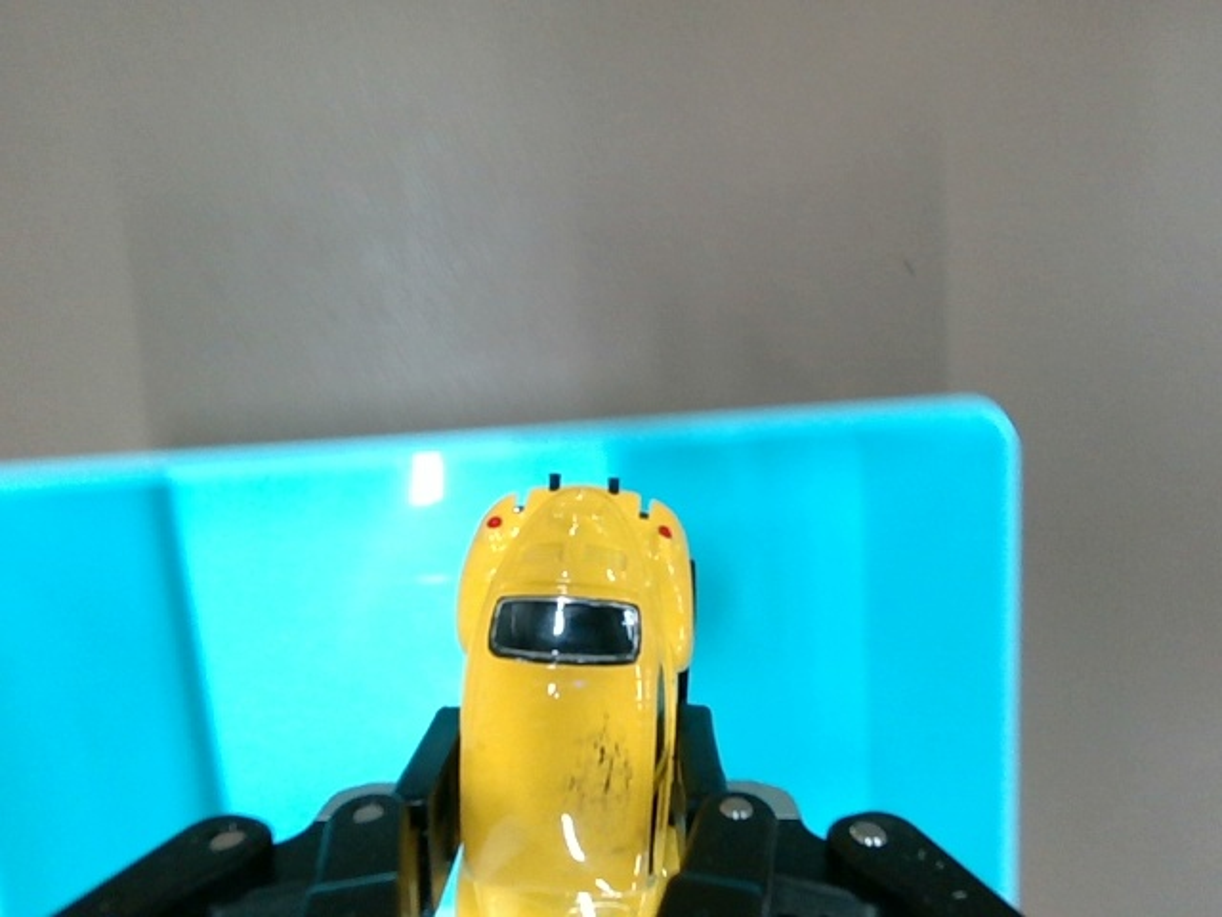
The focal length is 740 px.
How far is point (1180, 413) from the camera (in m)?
0.330
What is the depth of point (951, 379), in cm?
32.0
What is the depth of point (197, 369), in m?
0.297
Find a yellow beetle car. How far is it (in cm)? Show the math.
Position in the image: (575, 593)
Endpoints: (463, 696), (676, 696)
Size in pixels = 676 - 463 = 213 px
True size ≈ 3.9 cm
Depth = focal length * true size / size in pixels = 740 * 3.9 / 213 = 13.5 cm
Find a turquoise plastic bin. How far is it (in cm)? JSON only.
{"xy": [226, 639], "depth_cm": 30.8}
